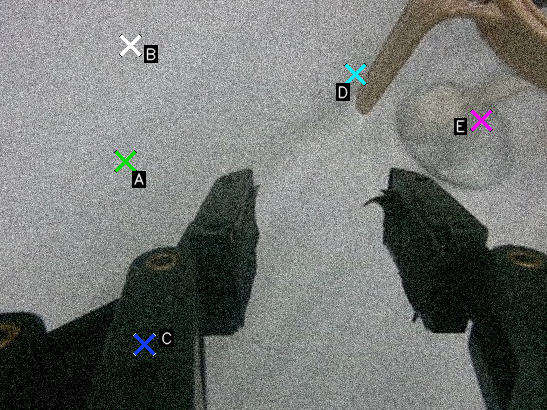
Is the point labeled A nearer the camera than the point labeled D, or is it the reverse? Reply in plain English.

That would be the point labeled A.

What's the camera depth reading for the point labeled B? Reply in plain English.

The camera is 0.213 m from the point labeled B.

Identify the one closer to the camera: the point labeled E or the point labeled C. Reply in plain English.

The point labeled C is closer to the camera.

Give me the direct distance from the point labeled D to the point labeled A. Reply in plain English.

Roughly 0.143 m in a straight line.

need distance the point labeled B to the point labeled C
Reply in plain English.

0.201 m

